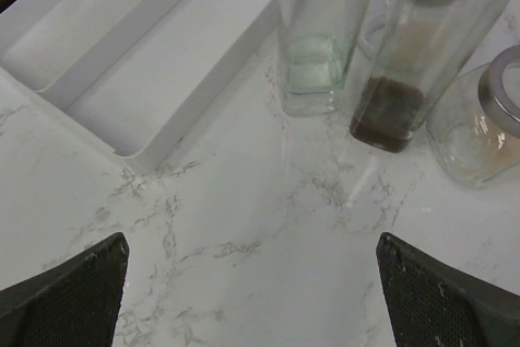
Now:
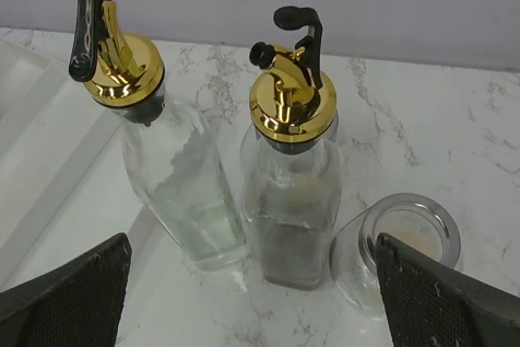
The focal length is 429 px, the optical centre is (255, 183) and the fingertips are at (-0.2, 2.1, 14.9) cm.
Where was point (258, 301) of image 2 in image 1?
[339, 154]
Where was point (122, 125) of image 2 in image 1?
out of view
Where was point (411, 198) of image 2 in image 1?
out of view
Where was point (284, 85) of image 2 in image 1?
out of view
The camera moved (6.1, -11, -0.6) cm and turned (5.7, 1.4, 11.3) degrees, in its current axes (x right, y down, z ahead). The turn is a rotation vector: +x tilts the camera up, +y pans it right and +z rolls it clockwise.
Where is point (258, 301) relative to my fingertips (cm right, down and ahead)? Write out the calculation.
Match in image 1: (339, 154)
Lens distortion: small
Without the rotation = (339, 154) rotated by (-5.7, -1.4, -11.3) degrees = (325, 182)
Parallax in y = 182 - 301 = -119 px
Pixels from centre = 182 - 183 = -1 px
Depth = (focal length * move down - pixels from centre * move ahead) / parallax = (429 * (-11) - (-1) * (-0.6)) / (-119) = (-4719 - 0.6) / (-119) = -4719.6 / (-119) = 39.7 cm
Right of the camera = (x - centre x) * depth / focal length = (258 - 255) * 39.7 / 429 = 0.3 cm
Down from the camera = (y - centre y) * depth / focal length = (301 - 183) * 39.7 / 429 = 10.9 cm
Offset = (right, down, depth) - fingertips = (0.3, 10.9, 39.7) - (-0.2, 2.1, 14.9) = (0.5, 8.8, 24.8) cm
If I closed now, would that point be between the fingertips? no
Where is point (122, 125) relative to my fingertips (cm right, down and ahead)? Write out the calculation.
Match in image 1: out of view, so can't triangulate
Depth ≈ 21.1 cm
Right of the camera = (x - centre x) * depth / focal length = (122 - 255) * 21.1 / 429 = -6.5 cm
Down from the camera = (y - centre y) * depth / focal length = (125 - 183) * 21.1 / 429 = -2.9 cm
Offset = (right, down, depth) - fingertips = (-6.5, -2.9, 21.1) - (-0.2, 2.1, 14.9) = (-6.3, -5.0, 6.2) cm
If I closed now, would that point be between the fingertips? no
